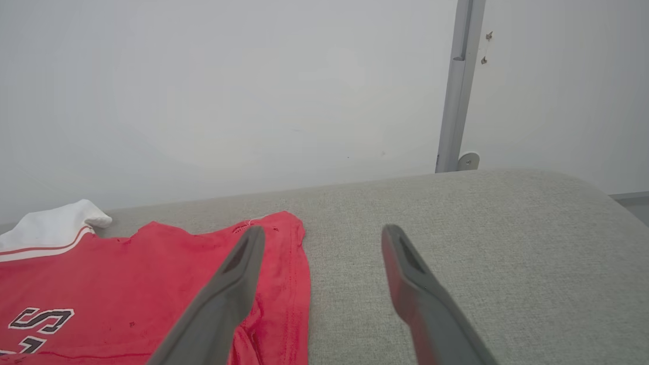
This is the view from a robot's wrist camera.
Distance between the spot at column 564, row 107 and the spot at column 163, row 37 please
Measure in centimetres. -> 76.0 cm
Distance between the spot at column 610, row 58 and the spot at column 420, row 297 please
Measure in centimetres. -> 75.1 cm
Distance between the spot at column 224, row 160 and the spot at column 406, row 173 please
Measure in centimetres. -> 36.3 cm
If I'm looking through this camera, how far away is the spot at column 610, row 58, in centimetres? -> 54.3 cm from the camera.
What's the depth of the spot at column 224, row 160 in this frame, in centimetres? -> 55.3 cm from the camera.
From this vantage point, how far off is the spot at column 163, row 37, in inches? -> Looks like 16.9 in.
